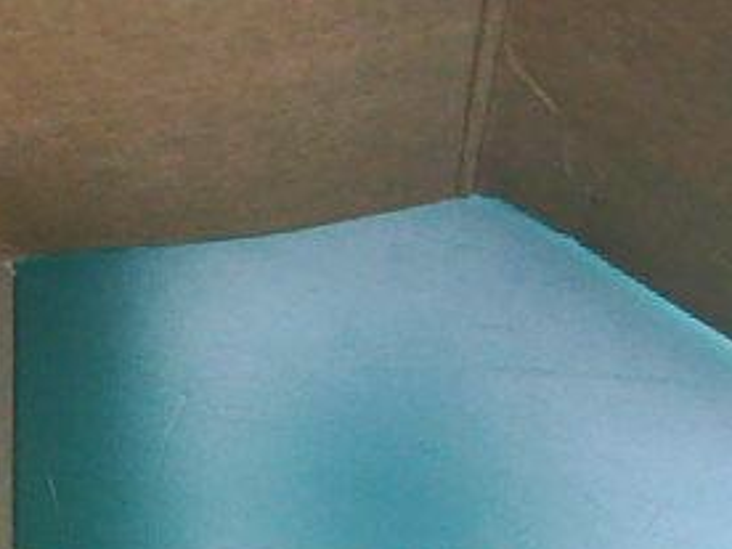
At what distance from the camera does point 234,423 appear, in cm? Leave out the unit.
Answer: 29.0
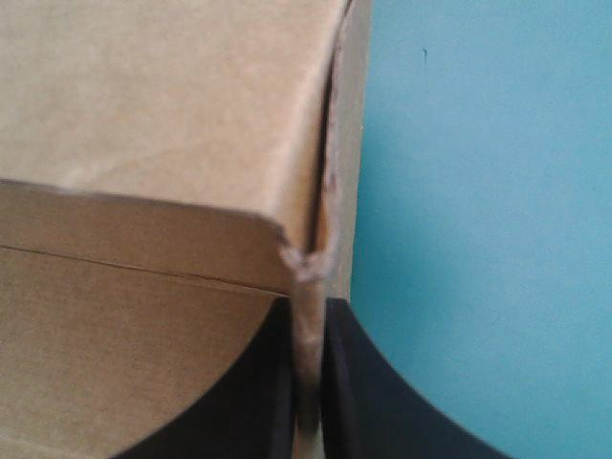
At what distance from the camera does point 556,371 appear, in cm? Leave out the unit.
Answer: 23.7
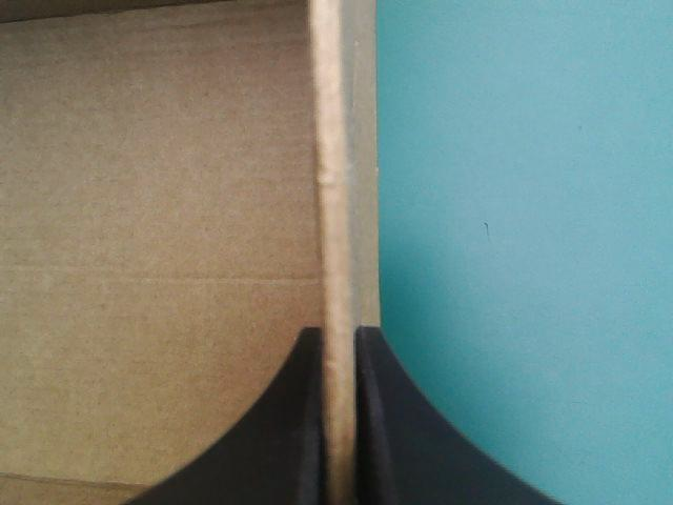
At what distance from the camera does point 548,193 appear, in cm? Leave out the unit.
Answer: 33.3
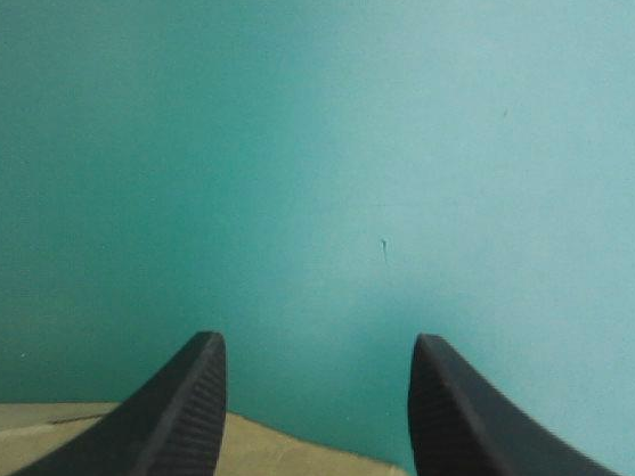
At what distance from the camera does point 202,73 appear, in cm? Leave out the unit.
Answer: 30.3
